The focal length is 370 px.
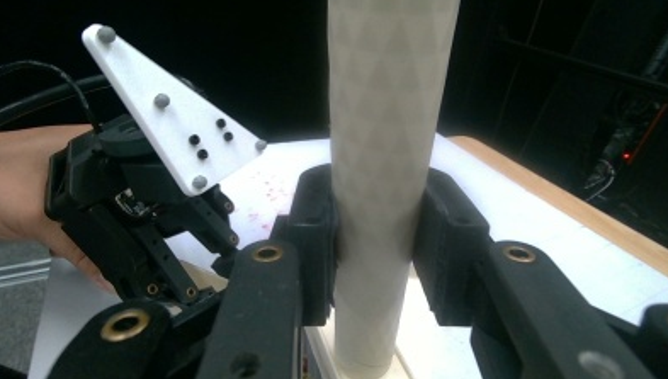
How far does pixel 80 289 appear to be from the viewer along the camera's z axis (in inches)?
10.32

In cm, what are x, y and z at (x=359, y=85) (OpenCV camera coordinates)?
(0.5, -2.0, 7.0)

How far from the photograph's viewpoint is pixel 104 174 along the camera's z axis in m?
0.17

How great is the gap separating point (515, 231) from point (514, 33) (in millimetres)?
1131

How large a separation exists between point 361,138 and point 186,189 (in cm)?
10.2

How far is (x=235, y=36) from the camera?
0.76 meters

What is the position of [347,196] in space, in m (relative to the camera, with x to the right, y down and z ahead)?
(0.003, 0.002, 0.084)

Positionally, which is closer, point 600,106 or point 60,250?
point 60,250

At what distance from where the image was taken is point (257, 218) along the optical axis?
13.71 inches

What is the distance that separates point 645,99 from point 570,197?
4.907 feet

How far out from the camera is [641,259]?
15.43 inches

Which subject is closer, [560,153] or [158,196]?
[158,196]

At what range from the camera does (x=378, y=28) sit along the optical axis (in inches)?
2.49

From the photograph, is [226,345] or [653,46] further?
[653,46]

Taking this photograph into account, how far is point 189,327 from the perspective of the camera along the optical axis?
0.217 feet

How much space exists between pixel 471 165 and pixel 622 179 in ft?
5.23

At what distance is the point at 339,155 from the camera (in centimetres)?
8.1
